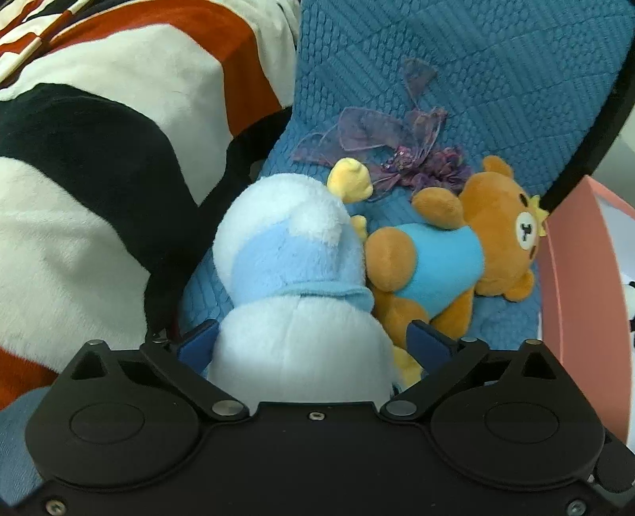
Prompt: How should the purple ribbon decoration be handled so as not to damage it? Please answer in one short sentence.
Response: It should be lifted gently by its flower-like centre, without pulling on the sheer ribbon.

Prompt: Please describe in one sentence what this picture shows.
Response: A black gripper is positioned over a white and light blue plush toy, which lies beside a brown plush bear and a purple ribbon decoration on a textured blue fabric surface, with a patterned blanket to the left and a pink box to the right.

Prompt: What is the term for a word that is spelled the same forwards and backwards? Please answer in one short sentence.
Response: Such a word is called a palindrome.

Prompt: At what distance from the camera does the point near (476, 79) appear in mm?
Response: approx. 241 millimetres

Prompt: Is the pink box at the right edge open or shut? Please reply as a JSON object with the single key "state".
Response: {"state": "open"}

